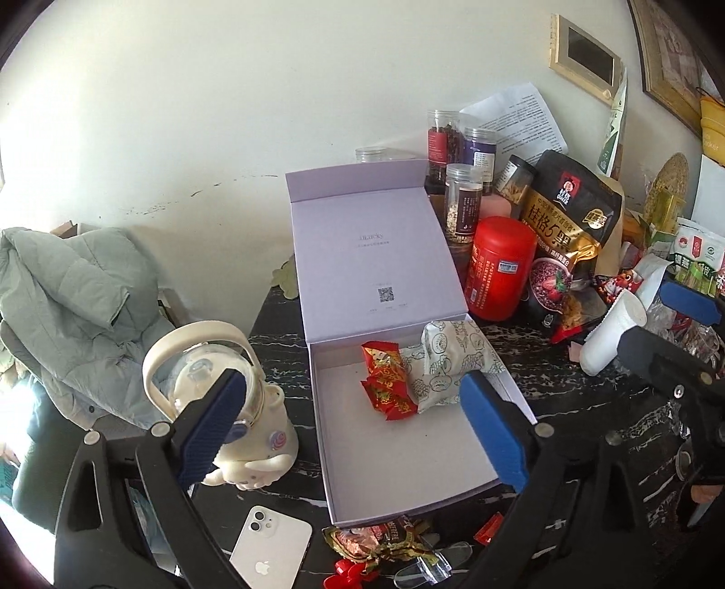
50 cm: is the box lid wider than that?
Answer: no
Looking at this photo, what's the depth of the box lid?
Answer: 38.7 cm
